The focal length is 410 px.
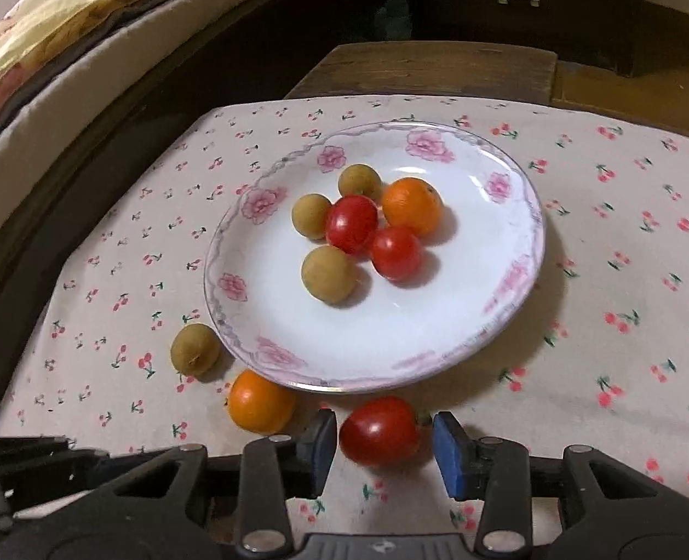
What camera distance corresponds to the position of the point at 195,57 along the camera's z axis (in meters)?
0.440

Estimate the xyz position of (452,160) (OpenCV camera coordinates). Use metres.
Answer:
(0.068, -0.078, 0.249)

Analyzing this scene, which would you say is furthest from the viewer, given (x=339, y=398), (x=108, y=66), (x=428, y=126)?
(x=108, y=66)

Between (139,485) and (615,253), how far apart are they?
0.803 ft

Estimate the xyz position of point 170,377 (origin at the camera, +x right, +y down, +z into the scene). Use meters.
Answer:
(-0.112, 0.059, 0.238)

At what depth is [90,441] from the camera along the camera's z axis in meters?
0.228

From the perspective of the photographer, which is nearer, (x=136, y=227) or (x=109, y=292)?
(x=109, y=292)

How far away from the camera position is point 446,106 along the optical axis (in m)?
0.310

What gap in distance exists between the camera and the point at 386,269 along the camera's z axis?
0.693ft

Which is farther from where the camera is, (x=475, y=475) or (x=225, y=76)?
(x=225, y=76)

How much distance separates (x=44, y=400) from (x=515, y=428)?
1.115ft

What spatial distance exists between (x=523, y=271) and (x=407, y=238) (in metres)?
0.061

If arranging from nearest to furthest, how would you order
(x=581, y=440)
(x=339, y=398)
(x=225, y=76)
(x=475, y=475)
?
(x=475, y=475), (x=581, y=440), (x=339, y=398), (x=225, y=76)

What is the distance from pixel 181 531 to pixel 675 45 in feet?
4.839

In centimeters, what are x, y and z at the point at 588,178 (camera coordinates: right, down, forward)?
(16.1, -7.3, 23.4)

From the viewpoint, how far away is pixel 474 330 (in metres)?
0.172

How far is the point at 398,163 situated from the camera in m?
0.269

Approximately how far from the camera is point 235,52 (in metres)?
0.493

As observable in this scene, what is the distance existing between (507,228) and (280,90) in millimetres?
503

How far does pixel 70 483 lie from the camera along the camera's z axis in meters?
0.142

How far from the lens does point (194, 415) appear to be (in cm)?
21.9

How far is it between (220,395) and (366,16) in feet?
2.707

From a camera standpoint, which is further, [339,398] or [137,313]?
[137,313]
